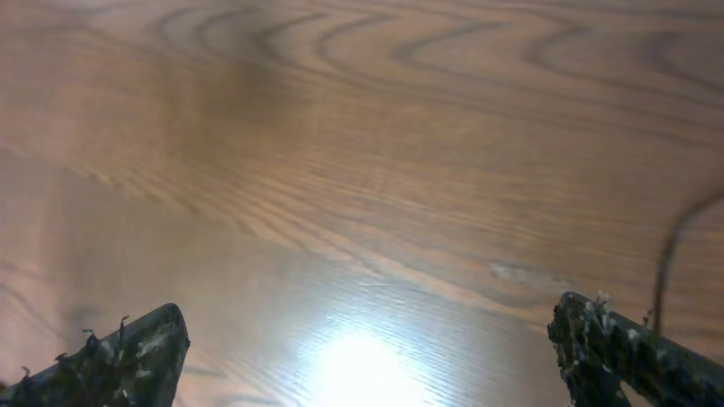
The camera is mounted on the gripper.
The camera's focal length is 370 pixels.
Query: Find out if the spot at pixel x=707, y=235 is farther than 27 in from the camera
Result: no
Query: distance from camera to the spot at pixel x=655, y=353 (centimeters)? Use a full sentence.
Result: In camera coordinates, the spot at pixel x=655, y=353 has a depth of 6.3 cm.
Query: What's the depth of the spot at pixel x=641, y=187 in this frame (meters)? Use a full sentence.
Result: The spot at pixel x=641, y=187 lies at roughly 0.317 m from the camera.
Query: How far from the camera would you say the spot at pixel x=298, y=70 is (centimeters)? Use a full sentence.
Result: The distance between the lens and the spot at pixel x=298, y=70 is 45.5 cm.
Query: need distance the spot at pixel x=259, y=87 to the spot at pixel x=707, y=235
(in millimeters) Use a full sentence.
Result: The distance of the spot at pixel x=259, y=87 from the spot at pixel x=707, y=235 is about 483 mm.
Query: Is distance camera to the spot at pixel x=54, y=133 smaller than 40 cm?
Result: no
